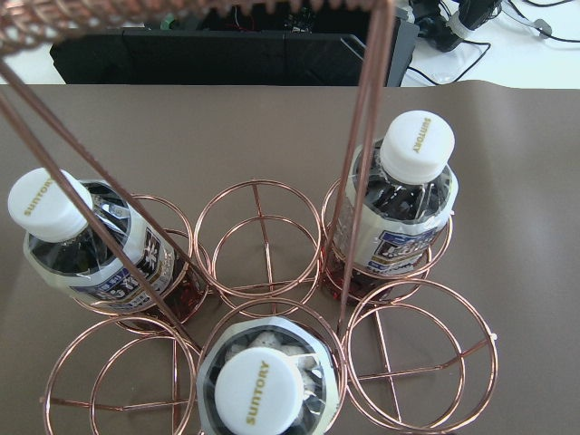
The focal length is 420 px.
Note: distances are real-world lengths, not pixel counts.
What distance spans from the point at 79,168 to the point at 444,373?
41.2 centimetres

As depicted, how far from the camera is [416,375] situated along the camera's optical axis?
1.138 feet

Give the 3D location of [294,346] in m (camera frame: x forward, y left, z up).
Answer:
(0.184, -0.002, -0.055)

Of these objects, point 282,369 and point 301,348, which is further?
point 301,348

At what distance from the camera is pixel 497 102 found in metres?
0.474

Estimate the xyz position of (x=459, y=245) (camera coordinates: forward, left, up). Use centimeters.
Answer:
(39.7, -16.0, -2.4)

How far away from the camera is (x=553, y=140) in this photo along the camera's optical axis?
17.68 inches

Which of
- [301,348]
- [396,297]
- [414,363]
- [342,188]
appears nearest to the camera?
[301,348]

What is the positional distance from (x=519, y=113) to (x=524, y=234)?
0.151m

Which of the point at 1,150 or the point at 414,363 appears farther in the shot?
the point at 1,150

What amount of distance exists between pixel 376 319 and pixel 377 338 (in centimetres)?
1.6

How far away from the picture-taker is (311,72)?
53.3 centimetres

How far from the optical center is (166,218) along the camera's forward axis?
420mm

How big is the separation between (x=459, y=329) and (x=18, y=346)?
385mm

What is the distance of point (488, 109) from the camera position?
1.544 feet

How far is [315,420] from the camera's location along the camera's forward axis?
0.172 meters

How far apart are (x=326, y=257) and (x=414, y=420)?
0.149m

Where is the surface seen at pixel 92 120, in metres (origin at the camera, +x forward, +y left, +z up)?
(0.483, 0.226, 0.114)

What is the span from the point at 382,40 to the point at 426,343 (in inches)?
12.24

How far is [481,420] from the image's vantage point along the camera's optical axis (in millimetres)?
329

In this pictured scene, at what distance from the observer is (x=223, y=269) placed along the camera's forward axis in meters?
0.396

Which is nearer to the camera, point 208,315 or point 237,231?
point 208,315

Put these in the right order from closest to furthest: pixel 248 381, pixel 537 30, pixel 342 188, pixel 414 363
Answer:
1. pixel 248 381
2. pixel 342 188
3. pixel 414 363
4. pixel 537 30
